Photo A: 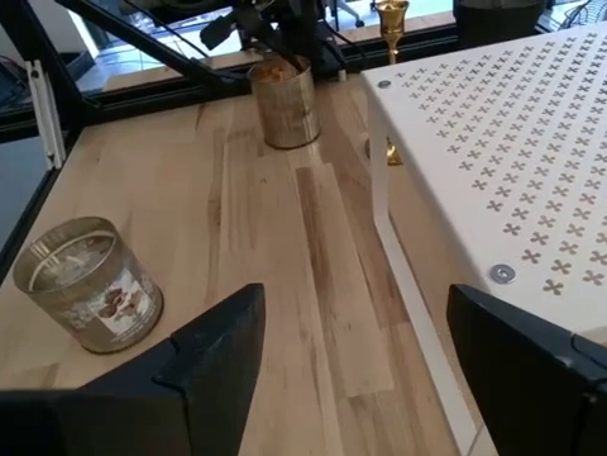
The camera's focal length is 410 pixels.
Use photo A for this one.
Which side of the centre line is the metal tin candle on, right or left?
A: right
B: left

B

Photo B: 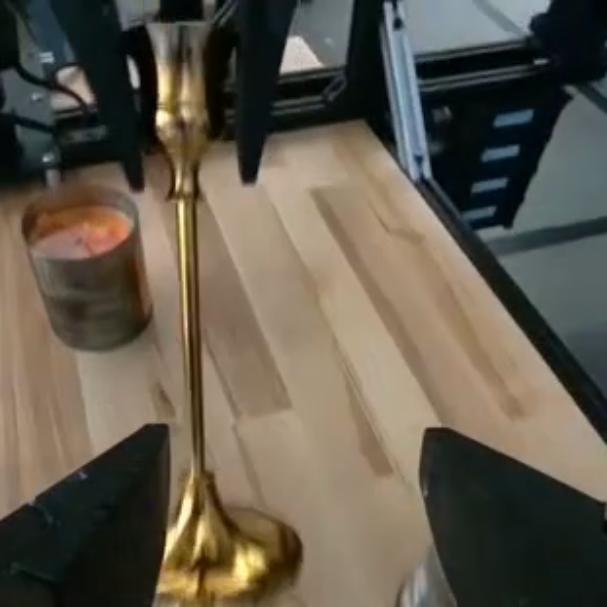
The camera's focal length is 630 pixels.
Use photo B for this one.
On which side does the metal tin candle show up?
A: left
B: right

A

